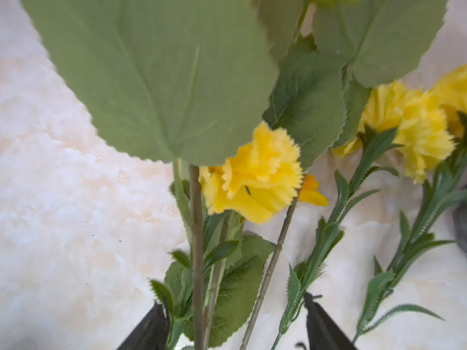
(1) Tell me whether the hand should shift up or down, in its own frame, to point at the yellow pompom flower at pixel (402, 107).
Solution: It's up in the gripper's frame.
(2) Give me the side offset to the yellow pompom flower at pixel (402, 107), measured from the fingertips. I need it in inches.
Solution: 3.9 inches right, more or less.
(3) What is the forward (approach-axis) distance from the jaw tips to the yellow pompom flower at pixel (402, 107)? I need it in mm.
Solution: Approx. 80 millimeters.
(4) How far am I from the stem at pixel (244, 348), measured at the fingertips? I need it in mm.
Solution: About 110 millimeters straight-line.
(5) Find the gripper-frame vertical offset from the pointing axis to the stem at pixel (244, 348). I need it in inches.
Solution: Move the gripper 3.9 inches down.
